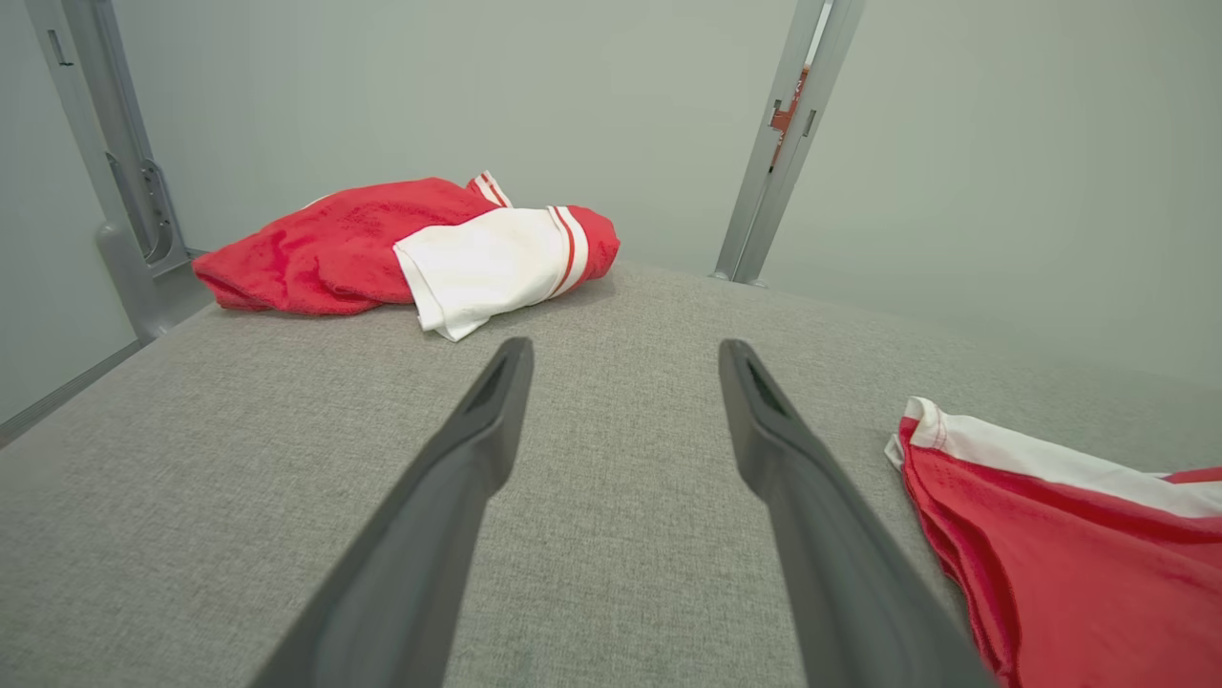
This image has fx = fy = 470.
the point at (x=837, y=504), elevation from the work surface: 13.3 cm
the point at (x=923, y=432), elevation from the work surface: 2.3 cm
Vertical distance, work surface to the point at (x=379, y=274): 2.1 cm
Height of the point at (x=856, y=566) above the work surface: 13.3 cm
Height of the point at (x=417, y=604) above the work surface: 12.3 cm
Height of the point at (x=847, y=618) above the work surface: 13.2 cm
